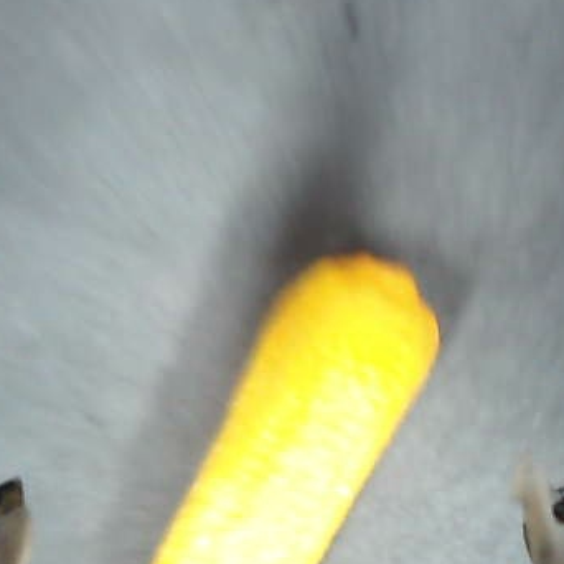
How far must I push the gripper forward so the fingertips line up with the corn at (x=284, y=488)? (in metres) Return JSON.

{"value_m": 0.037}

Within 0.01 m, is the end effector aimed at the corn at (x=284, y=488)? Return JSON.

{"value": false}

